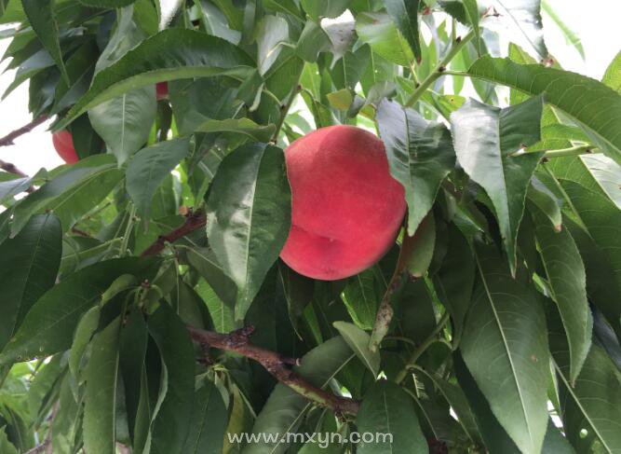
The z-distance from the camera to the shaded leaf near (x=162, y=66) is 53.3 cm.
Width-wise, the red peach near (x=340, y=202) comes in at 7.8 cm.
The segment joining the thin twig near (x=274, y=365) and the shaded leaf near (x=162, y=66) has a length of 17.9 cm.
